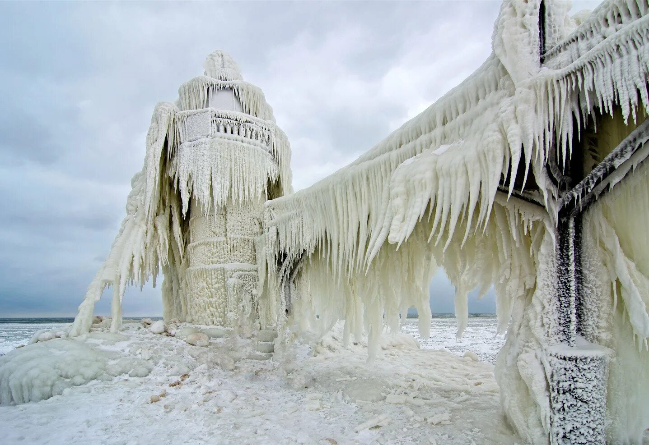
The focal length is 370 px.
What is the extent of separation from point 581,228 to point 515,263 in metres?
0.57

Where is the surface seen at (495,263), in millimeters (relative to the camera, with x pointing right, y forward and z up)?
(1618, 3494, -389)

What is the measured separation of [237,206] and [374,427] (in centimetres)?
502

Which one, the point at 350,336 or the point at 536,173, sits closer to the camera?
the point at 536,173

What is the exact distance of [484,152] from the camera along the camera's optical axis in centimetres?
266

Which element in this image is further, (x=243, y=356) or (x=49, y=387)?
(x=243, y=356)

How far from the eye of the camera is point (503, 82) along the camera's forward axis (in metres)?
2.81

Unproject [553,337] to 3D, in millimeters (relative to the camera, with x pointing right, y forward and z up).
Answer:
(1680, 2705, -848)

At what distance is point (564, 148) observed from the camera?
2406 millimetres

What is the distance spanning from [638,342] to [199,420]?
371 cm

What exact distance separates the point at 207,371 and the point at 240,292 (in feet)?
6.22

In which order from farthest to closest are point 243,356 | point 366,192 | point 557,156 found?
point 243,356
point 366,192
point 557,156

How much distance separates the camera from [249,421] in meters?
3.62

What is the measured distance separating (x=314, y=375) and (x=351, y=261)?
203 centimetres

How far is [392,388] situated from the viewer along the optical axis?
14.5ft

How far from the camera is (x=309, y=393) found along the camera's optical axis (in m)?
4.45

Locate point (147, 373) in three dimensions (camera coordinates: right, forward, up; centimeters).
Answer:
(-232, 484, -198)

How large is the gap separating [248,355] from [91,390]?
2301 millimetres

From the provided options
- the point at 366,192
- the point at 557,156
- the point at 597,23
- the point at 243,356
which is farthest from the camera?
the point at 243,356

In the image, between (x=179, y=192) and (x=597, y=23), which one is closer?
(x=597, y=23)

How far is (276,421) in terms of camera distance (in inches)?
143

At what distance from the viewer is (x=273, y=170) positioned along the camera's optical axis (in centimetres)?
769

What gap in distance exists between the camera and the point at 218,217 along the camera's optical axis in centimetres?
723
